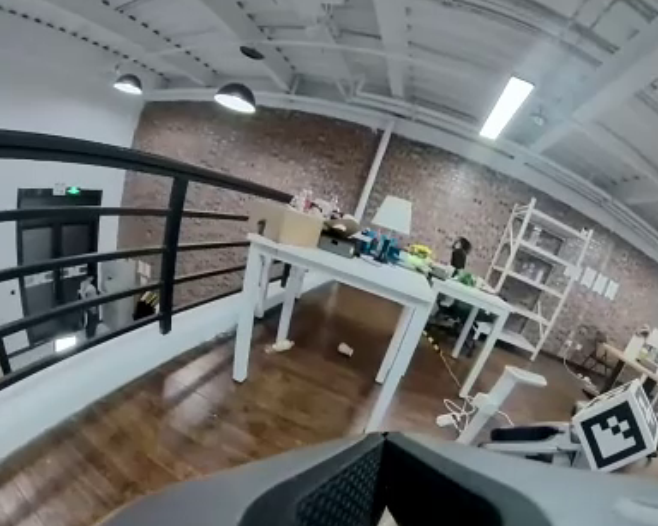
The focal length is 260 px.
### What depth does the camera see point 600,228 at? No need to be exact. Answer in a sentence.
It's roughly 277 centimetres from the lens.

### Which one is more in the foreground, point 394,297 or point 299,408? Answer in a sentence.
That's point 394,297.

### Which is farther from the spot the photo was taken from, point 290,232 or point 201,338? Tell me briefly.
Farther: point 201,338

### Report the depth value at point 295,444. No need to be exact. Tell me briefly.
Roughly 95 centimetres from the viewpoint.

